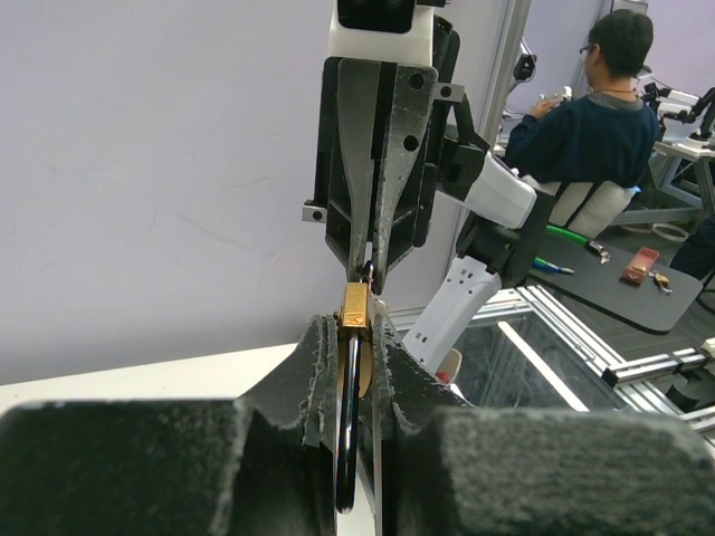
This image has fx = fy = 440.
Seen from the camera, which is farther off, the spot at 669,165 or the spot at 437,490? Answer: I'd go with the spot at 669,165.
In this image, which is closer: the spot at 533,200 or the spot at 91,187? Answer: That would be the spot at 533,200.
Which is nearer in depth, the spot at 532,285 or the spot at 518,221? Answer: The spot at 518,221 is nearer.
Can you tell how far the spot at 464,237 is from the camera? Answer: Roughly 57.7 cm from the viewpoint.
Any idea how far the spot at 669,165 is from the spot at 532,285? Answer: roughly 287.1 cm
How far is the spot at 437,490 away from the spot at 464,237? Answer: That's roughly 55.4 cm.
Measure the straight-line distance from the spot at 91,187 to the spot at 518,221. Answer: The distance is about 57.6 cm.
